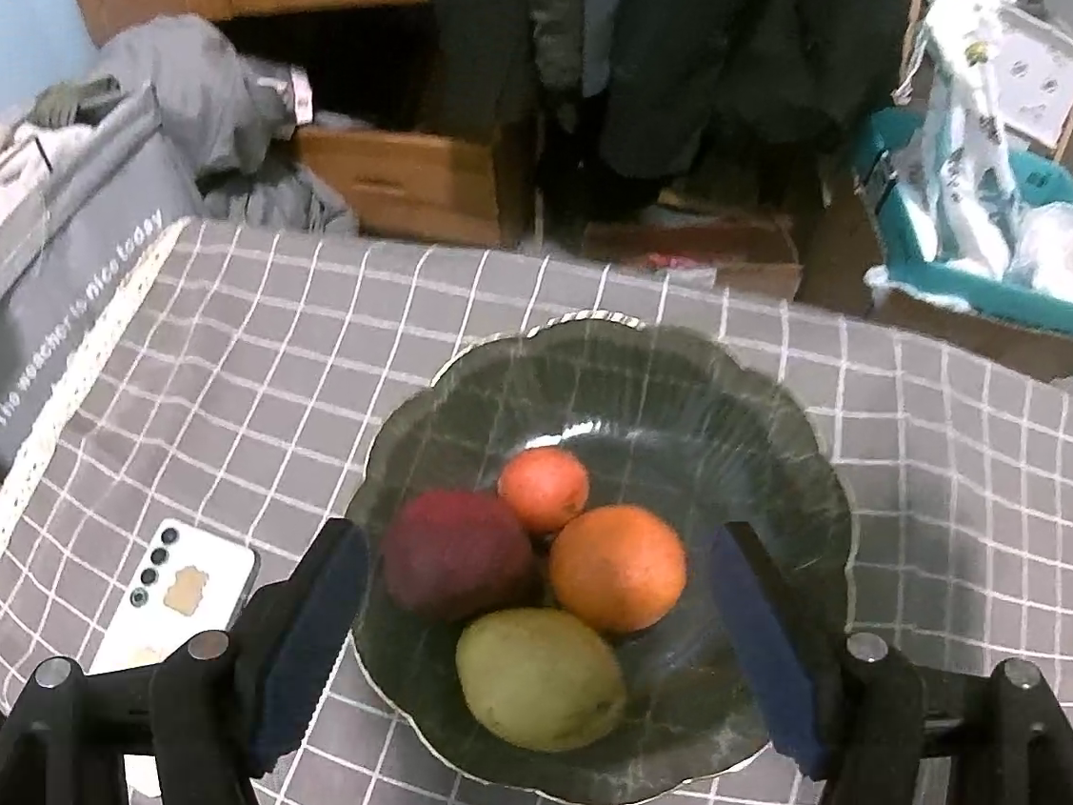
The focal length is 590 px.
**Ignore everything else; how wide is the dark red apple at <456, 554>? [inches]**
2.6

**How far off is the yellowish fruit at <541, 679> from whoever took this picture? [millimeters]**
203

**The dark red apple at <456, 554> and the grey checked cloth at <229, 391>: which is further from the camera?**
grey checked cloth

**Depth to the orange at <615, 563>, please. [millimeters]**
241

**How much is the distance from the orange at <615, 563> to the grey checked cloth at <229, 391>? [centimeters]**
27.5

